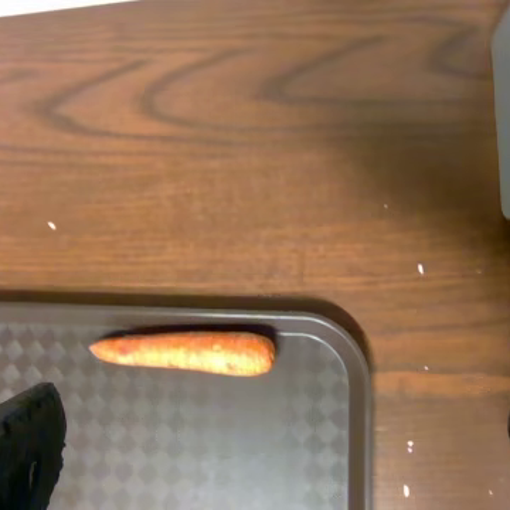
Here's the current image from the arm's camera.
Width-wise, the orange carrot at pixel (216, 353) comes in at 2.4cm.
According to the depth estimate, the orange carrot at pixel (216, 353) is 30.6cm from the camera.
